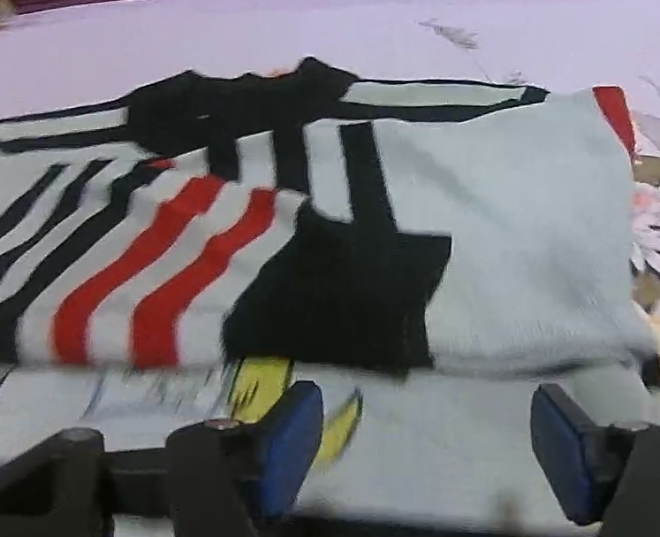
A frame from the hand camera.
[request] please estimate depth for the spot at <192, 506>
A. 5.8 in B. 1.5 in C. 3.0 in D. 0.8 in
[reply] C.
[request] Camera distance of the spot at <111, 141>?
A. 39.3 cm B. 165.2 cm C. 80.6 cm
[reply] A.
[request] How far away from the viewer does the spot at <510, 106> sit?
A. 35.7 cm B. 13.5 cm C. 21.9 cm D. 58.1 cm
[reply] A.
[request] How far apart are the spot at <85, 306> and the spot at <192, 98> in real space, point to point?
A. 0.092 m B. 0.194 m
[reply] B.
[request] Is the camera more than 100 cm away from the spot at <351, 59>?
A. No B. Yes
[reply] A.
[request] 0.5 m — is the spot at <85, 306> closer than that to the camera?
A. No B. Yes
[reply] B.
